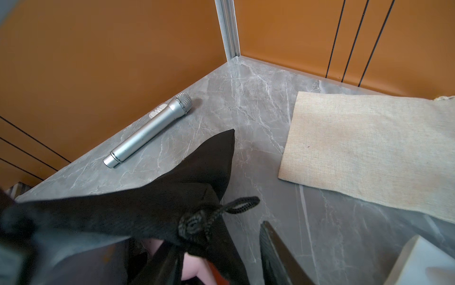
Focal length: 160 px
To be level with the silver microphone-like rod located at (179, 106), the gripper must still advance 31.5 cm.
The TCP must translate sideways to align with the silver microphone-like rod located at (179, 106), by 10.8 cm to the left.
